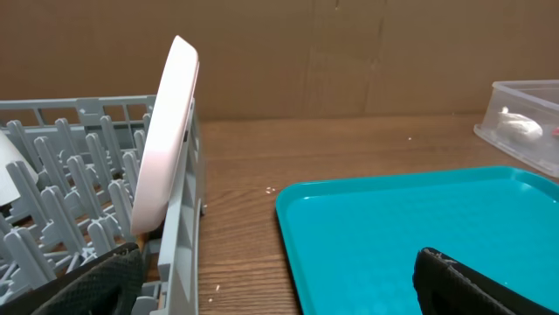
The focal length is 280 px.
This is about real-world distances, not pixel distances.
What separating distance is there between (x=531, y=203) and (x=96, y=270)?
1.673 feet

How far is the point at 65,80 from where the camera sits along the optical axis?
524 mm

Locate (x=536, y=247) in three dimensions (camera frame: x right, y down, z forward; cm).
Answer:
(29.3, 10.1, 32.1)

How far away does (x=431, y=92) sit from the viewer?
25.87 inches

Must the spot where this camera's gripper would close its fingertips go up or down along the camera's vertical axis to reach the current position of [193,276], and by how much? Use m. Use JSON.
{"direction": "down", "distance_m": 0.060}

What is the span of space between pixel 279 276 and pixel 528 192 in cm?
39.2

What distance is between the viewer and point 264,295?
26.4cm

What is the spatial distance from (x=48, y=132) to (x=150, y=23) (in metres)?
0.250

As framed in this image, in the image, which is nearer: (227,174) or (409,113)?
(227,174)

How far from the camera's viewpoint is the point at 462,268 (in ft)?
0.251

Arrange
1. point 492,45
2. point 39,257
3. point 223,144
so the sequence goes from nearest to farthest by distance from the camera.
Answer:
point 39,257 < point 223,144 < point 492,45

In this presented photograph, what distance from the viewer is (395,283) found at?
275mm

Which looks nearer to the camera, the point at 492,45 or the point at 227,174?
the point at 227,174

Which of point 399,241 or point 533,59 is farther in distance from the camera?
point 533,59

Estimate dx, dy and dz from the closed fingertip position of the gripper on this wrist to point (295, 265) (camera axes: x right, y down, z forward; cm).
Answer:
(1.6, 7.2, 18.4)

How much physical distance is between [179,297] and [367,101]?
57.9 cm

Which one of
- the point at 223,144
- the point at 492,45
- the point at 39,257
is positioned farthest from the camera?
the point at 492,45

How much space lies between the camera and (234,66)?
55.6 cm

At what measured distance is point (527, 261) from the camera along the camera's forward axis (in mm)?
304

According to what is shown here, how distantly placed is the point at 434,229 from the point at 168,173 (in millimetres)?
311

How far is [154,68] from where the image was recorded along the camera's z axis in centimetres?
53.8

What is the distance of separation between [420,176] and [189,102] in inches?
13.92

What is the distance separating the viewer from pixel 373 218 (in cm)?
35.5

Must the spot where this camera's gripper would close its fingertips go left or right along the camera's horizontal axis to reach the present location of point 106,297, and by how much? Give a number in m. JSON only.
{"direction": "left", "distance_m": 0.047}

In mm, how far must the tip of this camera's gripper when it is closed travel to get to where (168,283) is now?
92

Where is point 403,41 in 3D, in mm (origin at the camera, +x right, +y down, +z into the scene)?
(255, -241, 582)

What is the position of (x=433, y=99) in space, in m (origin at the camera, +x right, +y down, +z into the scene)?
(0.363, -0.140, 0.668)
